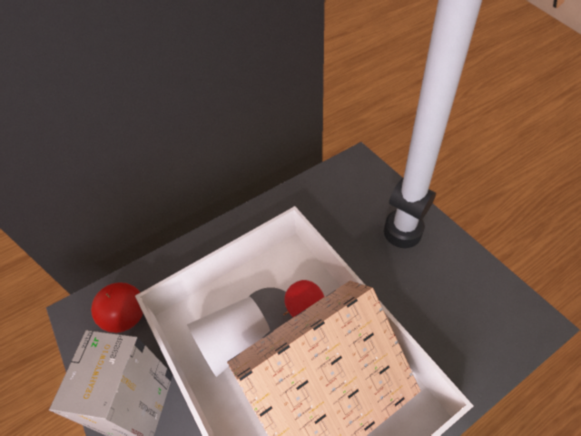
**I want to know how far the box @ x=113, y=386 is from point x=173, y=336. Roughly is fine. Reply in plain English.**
The real-world distance between the box @ x=113, y=386 and point x=173, y=336 is approximately 196 mm.

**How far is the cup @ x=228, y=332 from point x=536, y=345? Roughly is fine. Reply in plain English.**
The cup @ x=228, y=332 and point x=536, y=345 sit about 472 mm from each other.

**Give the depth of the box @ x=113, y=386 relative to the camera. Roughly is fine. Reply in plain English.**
The box @ x=113, y=386 appears at a camera distance of 475 mm.

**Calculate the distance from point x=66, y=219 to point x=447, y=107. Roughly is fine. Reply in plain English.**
The distance from point x=66, y=219 to point x=447, y=107 is 720 mm.

